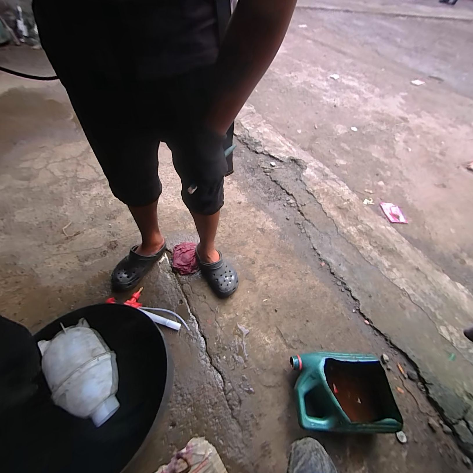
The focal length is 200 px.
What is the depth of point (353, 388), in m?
0.56
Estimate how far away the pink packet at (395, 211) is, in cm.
118.2
